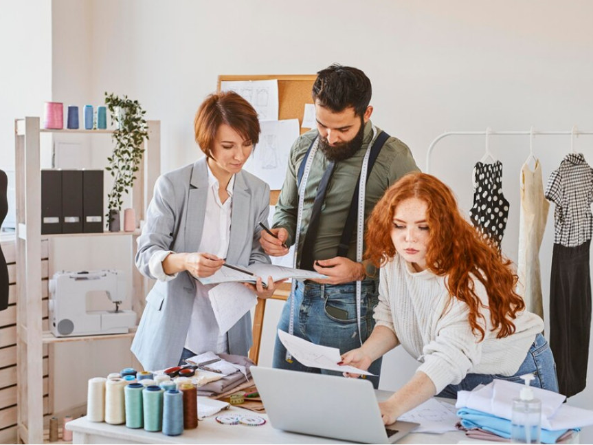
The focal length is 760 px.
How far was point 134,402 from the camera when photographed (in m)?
1.83

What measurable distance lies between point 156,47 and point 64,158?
0.79 metres

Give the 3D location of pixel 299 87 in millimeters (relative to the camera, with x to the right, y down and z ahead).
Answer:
(16, -643, 3627)

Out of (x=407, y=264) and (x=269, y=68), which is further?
(x=269, y=68)

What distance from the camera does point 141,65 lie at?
4223 millimetres

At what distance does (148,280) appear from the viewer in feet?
13.4

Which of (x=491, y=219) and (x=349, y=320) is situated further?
(x=491, y=219)

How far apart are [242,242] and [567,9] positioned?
5.46 ft

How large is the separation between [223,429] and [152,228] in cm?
73

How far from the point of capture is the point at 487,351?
209 cm

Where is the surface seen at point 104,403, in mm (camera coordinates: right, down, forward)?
(-475, 448, 1882)

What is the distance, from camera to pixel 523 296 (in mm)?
2807

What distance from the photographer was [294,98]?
3641 mm

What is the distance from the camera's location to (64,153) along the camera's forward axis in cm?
417

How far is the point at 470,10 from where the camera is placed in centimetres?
324

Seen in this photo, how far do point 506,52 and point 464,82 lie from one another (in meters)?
0.21

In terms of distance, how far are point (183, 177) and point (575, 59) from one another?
1682 millimetres

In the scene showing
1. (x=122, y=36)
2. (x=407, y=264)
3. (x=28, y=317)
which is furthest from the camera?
(x=122, y=36)

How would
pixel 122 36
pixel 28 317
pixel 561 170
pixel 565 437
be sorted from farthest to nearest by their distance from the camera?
1. pixel 122 36
2. pixel 28 317
3. pixel 561 170
4. pixel 565 437

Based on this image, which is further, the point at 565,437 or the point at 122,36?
the point at 122,36

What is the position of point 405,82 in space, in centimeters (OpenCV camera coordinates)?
(49, -63, 341)

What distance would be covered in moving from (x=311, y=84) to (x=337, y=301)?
1439 mm

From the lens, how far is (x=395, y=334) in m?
2.21
